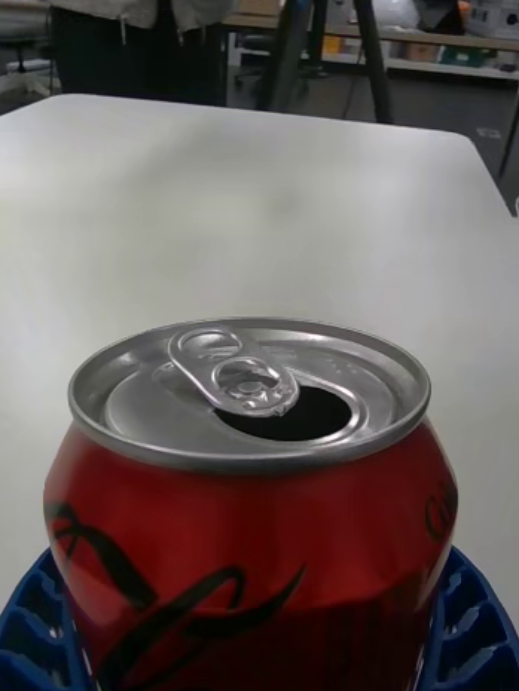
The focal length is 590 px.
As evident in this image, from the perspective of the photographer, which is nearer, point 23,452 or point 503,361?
point 23,452

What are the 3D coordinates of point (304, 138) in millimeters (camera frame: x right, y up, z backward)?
(56, 261, -739)

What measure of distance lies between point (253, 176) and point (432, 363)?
13.36 inches

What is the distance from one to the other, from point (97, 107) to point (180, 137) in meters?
0.191

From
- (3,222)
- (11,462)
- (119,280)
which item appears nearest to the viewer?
(11,462)

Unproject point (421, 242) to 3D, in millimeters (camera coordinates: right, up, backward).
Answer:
(132, 84, -478)

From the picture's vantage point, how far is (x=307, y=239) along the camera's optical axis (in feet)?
1.538

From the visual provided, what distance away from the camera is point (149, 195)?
0.532 metres

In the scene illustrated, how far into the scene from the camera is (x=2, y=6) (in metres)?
2.540

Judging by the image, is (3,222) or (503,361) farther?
(3,222)

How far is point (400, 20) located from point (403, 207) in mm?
2262

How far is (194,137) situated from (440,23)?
2143 millimetres

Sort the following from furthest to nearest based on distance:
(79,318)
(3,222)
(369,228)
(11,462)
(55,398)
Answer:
(369,228) > (3,222) > (79,318) > (55,398) > (11,462)

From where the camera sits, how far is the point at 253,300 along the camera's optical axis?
0.379m

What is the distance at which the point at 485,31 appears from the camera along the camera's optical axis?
236.7cm

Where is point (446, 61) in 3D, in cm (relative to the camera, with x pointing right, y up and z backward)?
(169.3, 256.8, -527.2)

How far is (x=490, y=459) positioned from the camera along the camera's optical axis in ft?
0.877

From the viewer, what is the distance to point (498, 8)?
232.3cm

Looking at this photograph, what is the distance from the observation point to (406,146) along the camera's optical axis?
2.428 ft

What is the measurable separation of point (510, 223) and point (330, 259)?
7.95 inches

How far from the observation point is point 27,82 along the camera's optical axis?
3820mm

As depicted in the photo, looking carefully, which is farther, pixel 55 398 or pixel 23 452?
pixel 55 398

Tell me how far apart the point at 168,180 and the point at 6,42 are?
11.910 ft
